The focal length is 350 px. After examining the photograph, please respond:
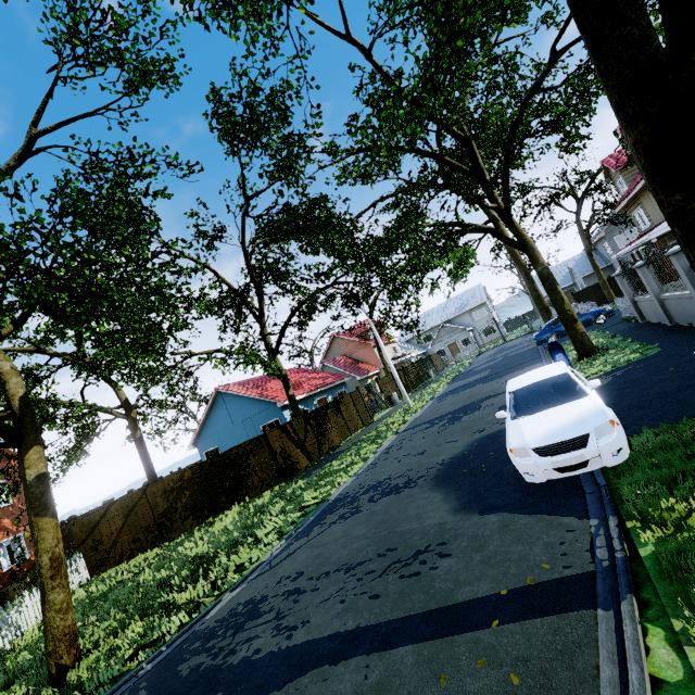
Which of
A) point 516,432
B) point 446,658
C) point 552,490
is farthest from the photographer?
point 516,432

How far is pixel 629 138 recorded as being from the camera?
3.04 meters

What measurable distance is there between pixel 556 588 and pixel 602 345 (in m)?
13.9

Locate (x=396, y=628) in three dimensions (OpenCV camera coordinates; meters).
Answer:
(0.58, 3.30, 4.09)

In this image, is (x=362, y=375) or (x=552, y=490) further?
(x=362, y=375)

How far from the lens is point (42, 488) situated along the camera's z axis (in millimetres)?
7387

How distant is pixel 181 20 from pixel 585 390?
12.2 meters

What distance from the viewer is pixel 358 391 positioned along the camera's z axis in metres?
25.0

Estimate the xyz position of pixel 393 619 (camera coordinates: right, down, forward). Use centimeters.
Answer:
(56, 333, 425)

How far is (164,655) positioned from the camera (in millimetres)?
5930

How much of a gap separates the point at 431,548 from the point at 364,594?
3.99ft

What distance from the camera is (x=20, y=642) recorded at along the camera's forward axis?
905 cm

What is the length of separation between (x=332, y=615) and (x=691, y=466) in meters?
5.15

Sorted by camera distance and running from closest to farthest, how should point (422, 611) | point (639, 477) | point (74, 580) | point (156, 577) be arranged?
point (422, 611) → point (639, 477) → point (156, 577) → point (74, 580)

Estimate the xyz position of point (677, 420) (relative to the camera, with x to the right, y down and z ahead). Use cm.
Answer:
(531, 118, 559)

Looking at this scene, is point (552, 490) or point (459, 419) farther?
point (459, 419)

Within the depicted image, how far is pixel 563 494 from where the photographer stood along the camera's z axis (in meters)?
5.29

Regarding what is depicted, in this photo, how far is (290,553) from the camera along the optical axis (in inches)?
308

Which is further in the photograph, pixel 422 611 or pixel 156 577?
pixel 156 577

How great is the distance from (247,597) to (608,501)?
635 centimetres

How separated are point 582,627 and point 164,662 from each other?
628 cm

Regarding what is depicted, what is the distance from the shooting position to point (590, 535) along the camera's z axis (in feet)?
13.8

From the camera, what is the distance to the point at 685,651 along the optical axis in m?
2.59
